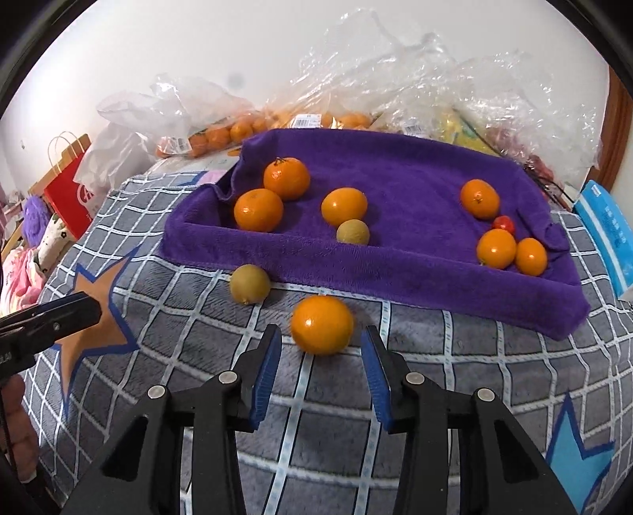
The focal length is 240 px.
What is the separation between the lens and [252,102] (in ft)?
1.24

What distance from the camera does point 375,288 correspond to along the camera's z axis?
15.1cm

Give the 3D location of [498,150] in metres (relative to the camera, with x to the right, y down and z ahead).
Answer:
(0.245, -0.165, 0.241)

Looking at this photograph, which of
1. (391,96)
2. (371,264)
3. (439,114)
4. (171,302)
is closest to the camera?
(371,264)

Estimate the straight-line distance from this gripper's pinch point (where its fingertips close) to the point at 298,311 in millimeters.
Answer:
19

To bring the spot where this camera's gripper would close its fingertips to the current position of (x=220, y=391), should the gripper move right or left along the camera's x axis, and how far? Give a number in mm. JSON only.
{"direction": "left", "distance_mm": 35}

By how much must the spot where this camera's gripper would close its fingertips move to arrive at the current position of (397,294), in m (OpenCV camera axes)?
(0.047, -0.021, 0.020)

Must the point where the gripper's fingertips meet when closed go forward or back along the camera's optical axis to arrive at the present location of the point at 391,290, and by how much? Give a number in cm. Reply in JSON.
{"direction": "forward", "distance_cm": 2.0}

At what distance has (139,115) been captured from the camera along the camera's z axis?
21.2 centimetres

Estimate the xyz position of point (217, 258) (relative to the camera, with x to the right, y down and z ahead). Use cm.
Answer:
(-7.8, -0.9, 17.2)

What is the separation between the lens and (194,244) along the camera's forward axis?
0.17 metres

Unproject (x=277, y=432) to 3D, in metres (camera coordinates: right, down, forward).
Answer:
(-0.023, 0.086, 0.107)

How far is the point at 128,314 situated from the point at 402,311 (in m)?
0.21

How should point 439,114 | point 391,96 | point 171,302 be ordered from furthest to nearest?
point 391,96 > point 439,114 > point 171,302

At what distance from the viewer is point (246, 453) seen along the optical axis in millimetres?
98

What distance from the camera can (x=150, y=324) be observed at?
14.8 centimetres

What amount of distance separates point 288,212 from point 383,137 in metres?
0.16

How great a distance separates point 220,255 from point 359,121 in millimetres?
282

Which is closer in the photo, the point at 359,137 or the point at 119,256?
the point at 119,256

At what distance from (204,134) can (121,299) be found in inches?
11.99

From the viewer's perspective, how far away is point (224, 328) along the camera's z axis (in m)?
0.15

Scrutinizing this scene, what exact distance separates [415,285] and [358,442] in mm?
97

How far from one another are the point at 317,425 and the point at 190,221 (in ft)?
0.56

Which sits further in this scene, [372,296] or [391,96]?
[391,96]

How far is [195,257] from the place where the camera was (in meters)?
0.18

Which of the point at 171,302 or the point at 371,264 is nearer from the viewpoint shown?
the point at 371,264

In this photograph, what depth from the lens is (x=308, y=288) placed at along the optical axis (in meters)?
0.16
